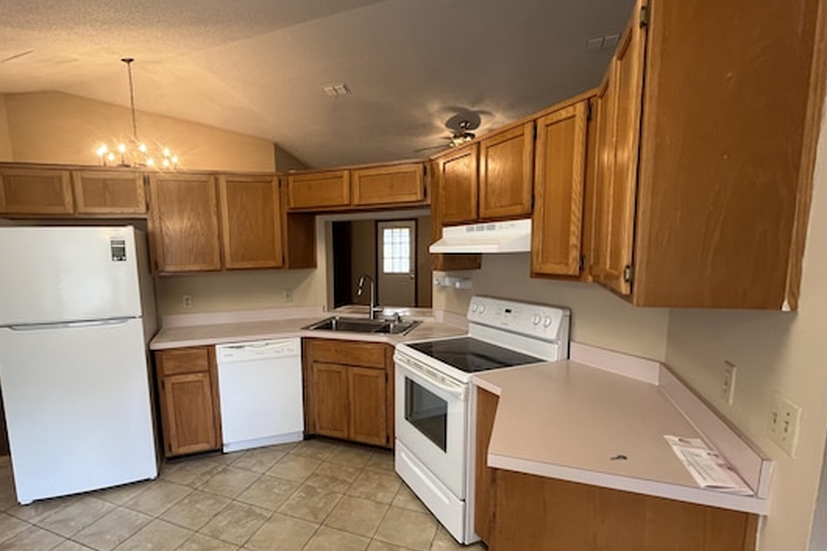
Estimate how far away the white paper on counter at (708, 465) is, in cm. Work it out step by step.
Edge pixels: (665, 435), (753, 493)
Physical size ≈ 29.0 cm
Size in pixels = √((753 - 665)² + (493 - 435)²) = 105 px
Focal length ≈ 420 px
Depth = focal length · physical size / size in pixels = 420 · 29.0 / 105 = 116.0 cm
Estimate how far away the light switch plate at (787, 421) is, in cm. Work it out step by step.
Edge pixels: (775, 394), (792, 456)
Physical size ≈ 15.0 cm
Size in pixels = √((792 - 775)² + (456 - 394)²) = 64 px
Depth = focal length · physical size / size in pixels = 420 · 15.0 / 64 = 98.4 cm
